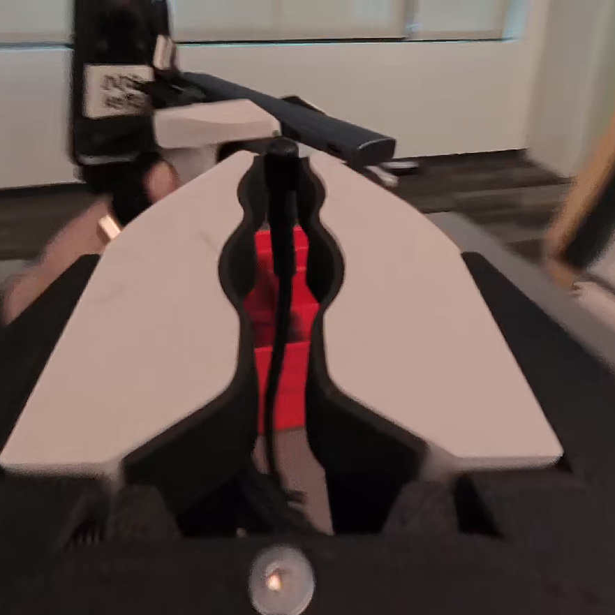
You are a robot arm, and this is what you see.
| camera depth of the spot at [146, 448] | 6.9 cm. |
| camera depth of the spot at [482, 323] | 8.5 cm. |
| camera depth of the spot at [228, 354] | 8.0 cm. |
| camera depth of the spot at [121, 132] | 24.1 cm. |
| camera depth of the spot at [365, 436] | 7.4 cm. |
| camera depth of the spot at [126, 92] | 30.0 cm. |
